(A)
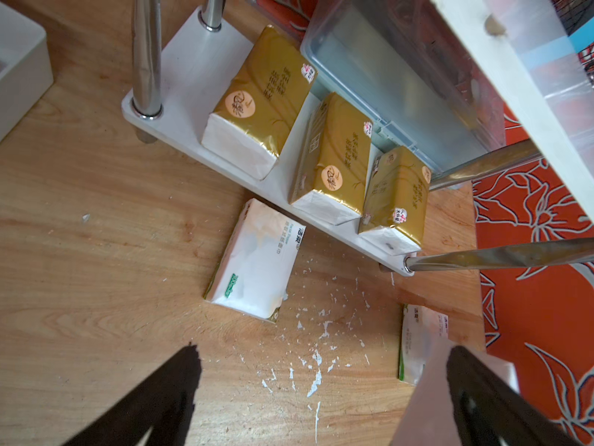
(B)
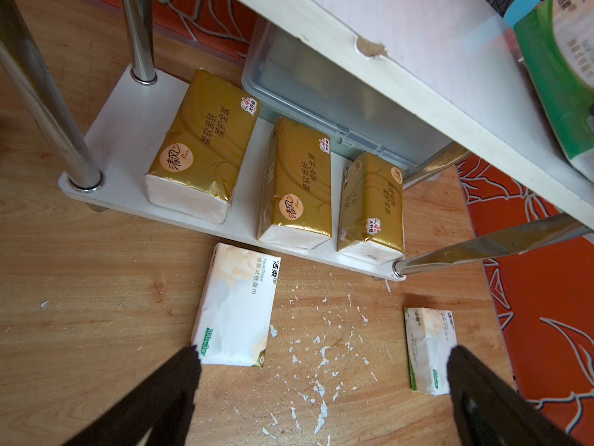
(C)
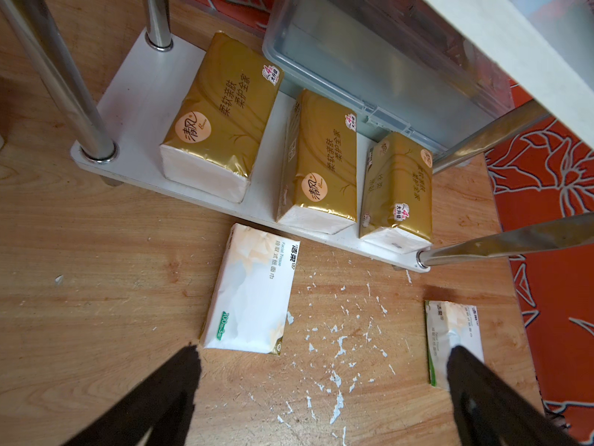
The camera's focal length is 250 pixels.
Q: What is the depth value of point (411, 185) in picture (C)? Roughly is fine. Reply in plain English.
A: From the lens, point (411, 185) in picture (C) is about 0.34m away.
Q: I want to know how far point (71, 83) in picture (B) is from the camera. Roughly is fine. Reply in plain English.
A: The depth of point (71, 83) in picture (B) is 0.38m.
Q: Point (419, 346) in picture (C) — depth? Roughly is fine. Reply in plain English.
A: The picture puts point (419, 346) in picture (C) at a depth of 0.44m.
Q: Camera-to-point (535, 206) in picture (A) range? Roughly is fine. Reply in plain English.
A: Seen from the camera, point (535, 206) in picture (A) lies at a depth of 0.69m.
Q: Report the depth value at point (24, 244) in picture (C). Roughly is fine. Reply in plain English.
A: The z-distance from the camera to point (24, 244) in picture (C) is 0.29m.
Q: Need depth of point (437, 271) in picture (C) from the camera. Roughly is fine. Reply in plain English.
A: The depth of point (437, 271) in picture (C) is 0.51m.
